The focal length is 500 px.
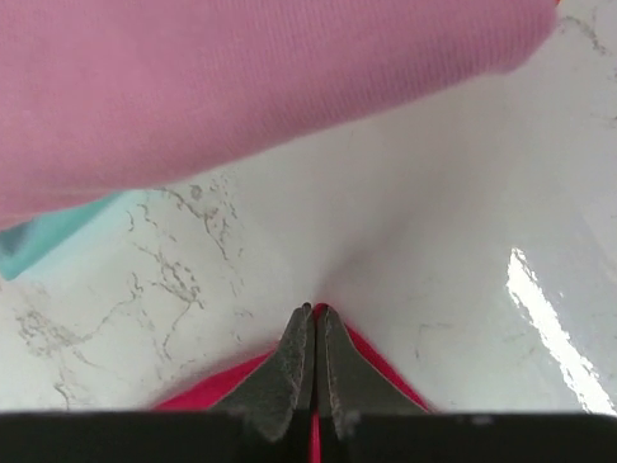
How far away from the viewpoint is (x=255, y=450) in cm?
4.1

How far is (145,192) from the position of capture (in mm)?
173

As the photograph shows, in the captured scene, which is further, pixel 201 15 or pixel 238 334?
pixel 238 334

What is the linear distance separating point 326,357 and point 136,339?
4.03 inches

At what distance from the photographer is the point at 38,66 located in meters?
0.074

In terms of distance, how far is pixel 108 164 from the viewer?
75 mm

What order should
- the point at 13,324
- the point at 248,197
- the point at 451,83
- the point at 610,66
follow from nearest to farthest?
the point at 451,83 → the point at 610,66 → the point at 248,197 → the point at 13,324

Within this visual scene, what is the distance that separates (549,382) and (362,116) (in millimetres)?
115

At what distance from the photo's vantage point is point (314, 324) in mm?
133

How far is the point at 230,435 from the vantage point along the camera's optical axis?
0.114 feet

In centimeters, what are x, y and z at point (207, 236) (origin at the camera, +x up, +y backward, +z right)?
(-0.2, -16.8, -3.4)

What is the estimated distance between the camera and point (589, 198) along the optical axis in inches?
5.29

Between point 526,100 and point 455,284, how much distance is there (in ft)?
0.182

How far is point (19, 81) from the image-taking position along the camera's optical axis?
74 mm

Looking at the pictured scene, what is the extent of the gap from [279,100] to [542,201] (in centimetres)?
10.0

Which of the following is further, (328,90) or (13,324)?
(13,324)

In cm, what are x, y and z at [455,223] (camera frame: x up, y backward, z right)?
(0.2, -14.5, 4.3)

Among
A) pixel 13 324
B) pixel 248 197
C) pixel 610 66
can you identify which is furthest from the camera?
pixel 13 324

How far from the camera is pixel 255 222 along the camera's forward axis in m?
0.163

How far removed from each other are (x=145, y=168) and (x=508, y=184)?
0.341ft

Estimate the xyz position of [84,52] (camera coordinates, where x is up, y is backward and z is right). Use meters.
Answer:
(0.026, -0.073, -0.032)

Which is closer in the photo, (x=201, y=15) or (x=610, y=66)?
(x=201, y=15)

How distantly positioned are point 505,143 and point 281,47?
94 mm
